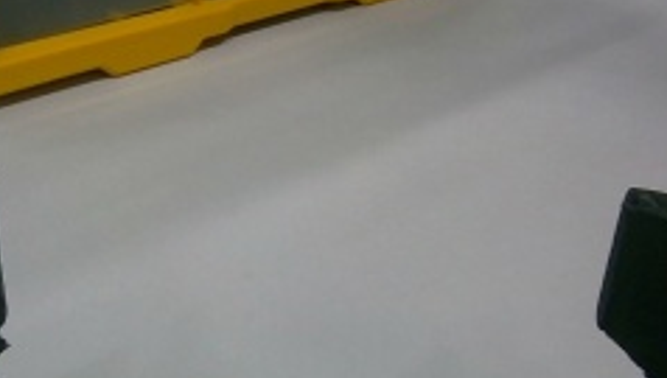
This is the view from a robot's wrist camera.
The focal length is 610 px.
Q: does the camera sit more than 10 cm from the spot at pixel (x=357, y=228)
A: yes
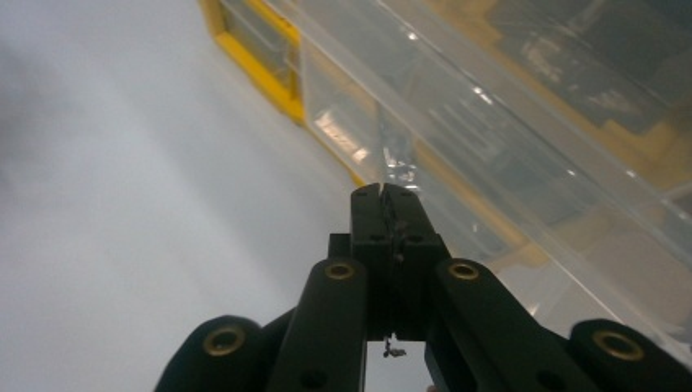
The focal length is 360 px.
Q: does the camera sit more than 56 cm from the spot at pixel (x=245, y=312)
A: no
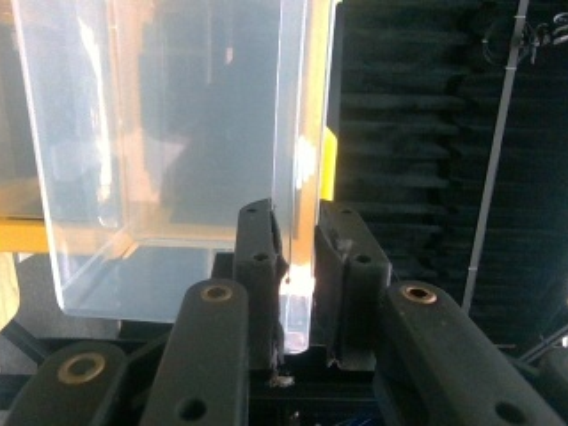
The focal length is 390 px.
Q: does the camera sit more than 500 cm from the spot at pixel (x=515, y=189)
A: no
